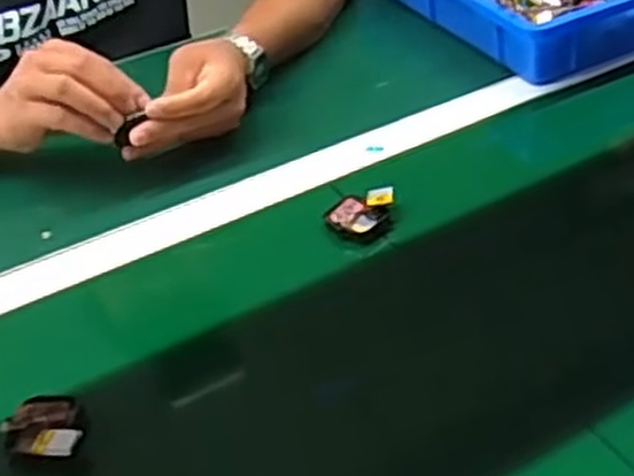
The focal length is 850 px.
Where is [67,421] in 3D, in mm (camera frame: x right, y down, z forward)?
(-143, 106, 510)

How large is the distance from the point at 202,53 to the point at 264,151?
0.308 ft

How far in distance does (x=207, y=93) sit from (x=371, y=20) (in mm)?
321

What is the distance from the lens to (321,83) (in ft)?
2.674

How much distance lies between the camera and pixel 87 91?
0.654 meters

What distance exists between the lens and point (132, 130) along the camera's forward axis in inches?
26.56

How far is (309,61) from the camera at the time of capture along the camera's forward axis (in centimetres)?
85.9

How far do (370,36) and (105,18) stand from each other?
0.292 meters

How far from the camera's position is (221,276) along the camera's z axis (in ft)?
3.440

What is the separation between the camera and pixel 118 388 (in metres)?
0.919

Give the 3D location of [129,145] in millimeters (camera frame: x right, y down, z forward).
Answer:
(-143, -71, 685)

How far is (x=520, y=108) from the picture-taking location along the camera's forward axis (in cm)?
76.4

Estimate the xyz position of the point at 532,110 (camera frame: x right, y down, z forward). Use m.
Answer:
(0.199, -0.117, 0.769)

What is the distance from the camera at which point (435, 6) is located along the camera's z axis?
0.852 metres

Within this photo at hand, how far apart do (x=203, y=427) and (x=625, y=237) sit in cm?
145.3

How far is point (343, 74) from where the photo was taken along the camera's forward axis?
2.705 ft

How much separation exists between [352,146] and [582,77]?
0.225 m

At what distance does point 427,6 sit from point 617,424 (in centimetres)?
53.1
